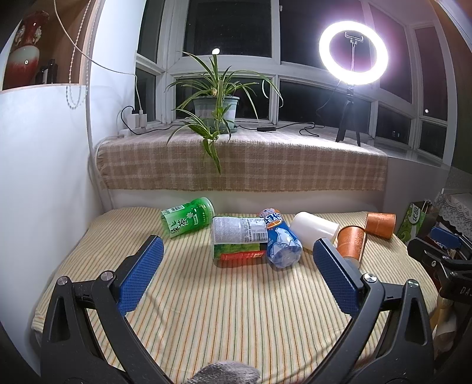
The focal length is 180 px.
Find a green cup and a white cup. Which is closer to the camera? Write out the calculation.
Green cup: at (194, 215), depth ≈ 39.2 cm
White cup: at (309, 227), depth ≈ 34.0 cm
Comparison: 34.0 < 39.2
Closer to the camera: white cup
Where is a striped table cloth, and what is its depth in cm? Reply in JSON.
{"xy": [200, 312], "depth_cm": 22.4}
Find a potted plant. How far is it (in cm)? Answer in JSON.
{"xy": [218, 108], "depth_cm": 37.5}
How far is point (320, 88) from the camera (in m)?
1.06
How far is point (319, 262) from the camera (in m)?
0.10
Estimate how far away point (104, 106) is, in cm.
43.4
